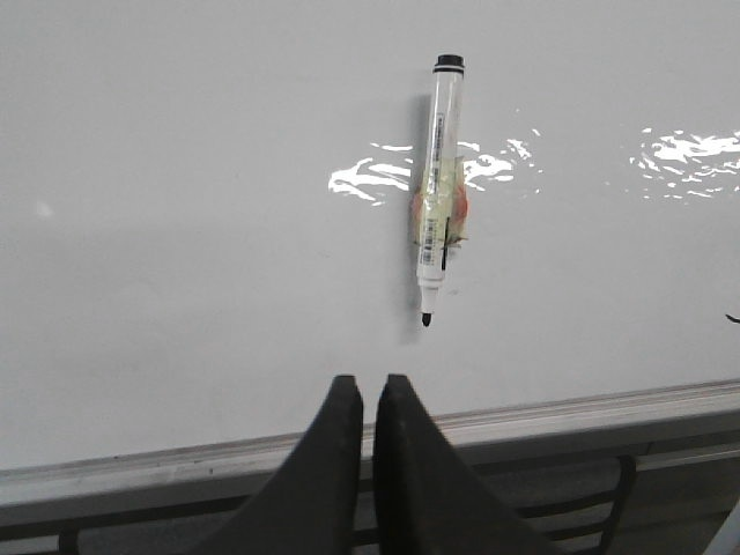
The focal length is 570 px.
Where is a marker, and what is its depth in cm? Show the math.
Location: (437, 185)
Edge pixels: (424, 324), (451, 55)
Size in the image = √((451 − 424)² + (324 − 55)²) = 270 px
Real size ≈ 13.4 cm
Distance = focal length × real size ÷ size in the image = 570 × 13.4 ÷ 270 = 28.3 cm
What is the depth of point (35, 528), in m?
0.353
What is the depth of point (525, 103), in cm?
30.8
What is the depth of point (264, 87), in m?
0.289
